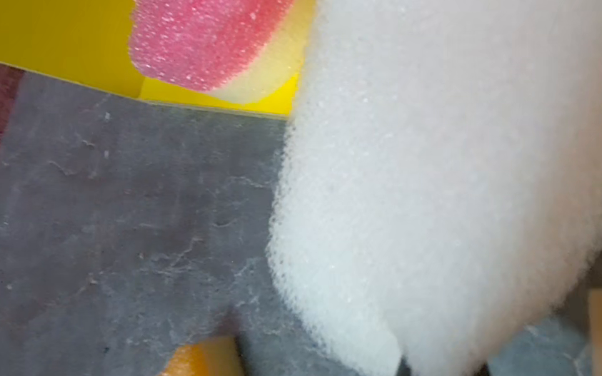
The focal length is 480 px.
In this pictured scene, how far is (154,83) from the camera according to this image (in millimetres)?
299

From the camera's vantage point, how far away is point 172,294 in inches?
10.40

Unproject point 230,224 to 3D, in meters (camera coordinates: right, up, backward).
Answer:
(-0.028, -0.013, -0.239)

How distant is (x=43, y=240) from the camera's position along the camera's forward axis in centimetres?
40.6

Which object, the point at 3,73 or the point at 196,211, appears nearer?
the point at 196,211

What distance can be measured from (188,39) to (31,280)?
10.76 inches

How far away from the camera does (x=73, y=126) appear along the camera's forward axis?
419 mm

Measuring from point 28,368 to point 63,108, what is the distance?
0.178m

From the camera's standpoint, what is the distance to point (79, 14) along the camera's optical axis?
287 mm

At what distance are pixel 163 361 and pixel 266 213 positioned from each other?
0.276 feet

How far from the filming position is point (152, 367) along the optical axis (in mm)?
265

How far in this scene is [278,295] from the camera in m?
0.205

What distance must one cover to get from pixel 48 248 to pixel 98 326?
106 mm

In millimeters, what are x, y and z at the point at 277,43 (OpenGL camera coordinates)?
(-9, 52, -187)

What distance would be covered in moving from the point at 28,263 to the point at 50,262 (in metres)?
0.039

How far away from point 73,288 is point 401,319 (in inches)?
11.87

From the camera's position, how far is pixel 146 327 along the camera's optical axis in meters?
0.276

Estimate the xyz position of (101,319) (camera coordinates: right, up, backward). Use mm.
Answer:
(-101, -62, -316)

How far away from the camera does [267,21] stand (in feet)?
0.590
